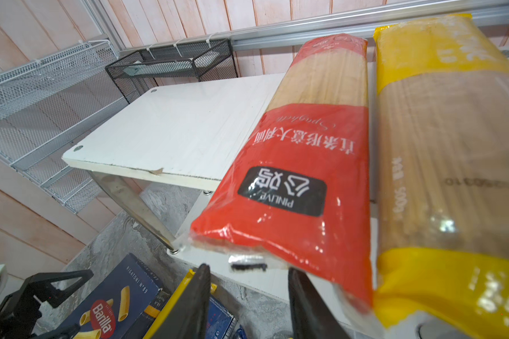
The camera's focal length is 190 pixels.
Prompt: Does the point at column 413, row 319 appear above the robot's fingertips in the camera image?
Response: no

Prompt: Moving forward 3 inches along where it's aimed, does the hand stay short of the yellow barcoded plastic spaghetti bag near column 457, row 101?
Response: no

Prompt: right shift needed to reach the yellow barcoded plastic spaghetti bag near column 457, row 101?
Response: yes

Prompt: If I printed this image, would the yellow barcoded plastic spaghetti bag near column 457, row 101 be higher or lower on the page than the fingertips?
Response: higher

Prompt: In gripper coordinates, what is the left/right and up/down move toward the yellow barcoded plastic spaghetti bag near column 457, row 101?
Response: right: 4.8 inches, up: 2.7 inches

